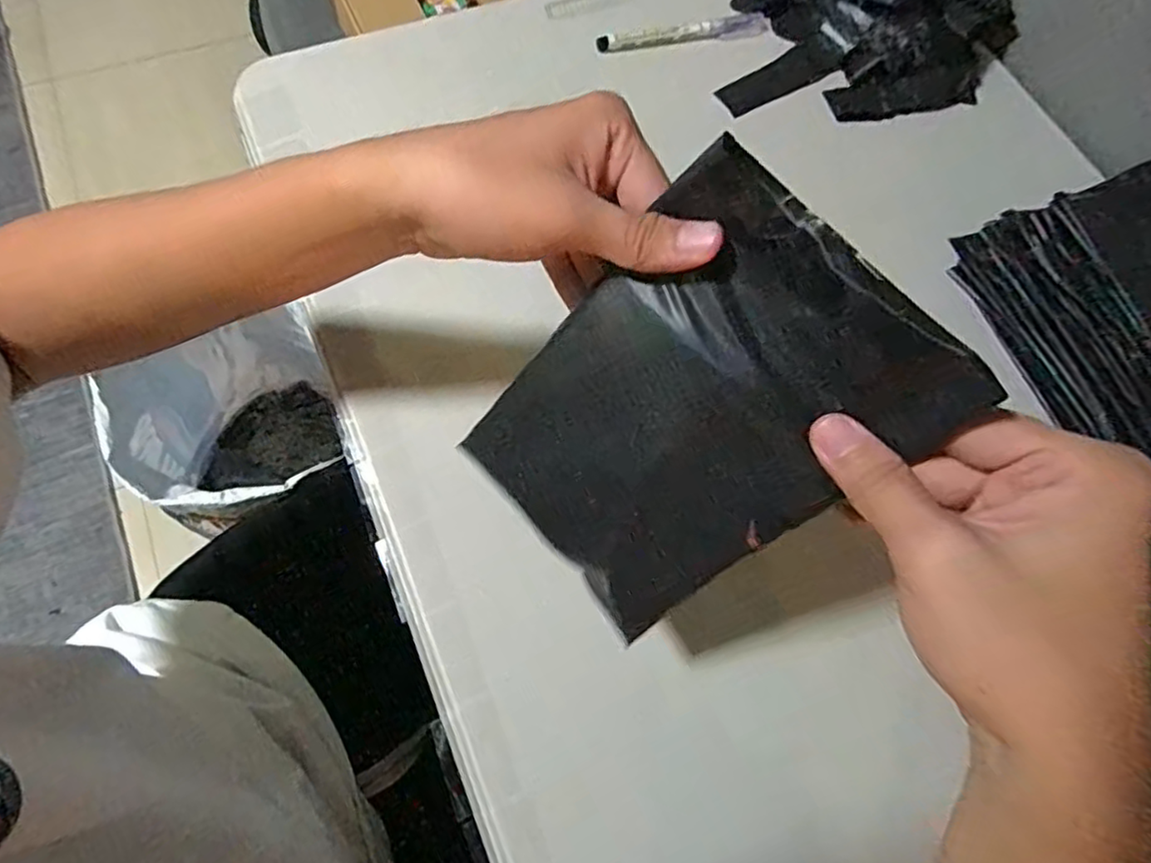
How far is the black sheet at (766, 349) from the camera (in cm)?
26.8
